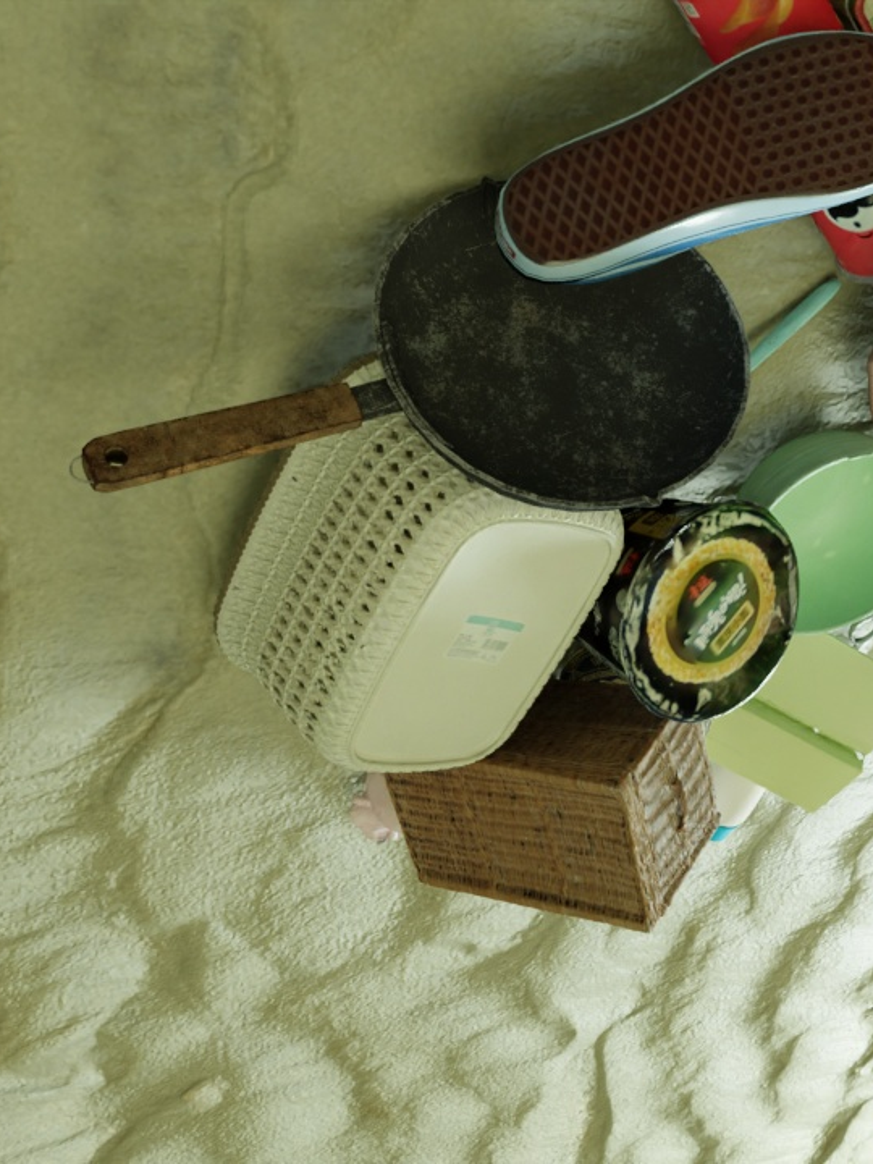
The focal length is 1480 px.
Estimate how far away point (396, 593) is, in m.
0.792
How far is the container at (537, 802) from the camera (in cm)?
96.5
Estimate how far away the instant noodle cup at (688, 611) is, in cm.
92.3
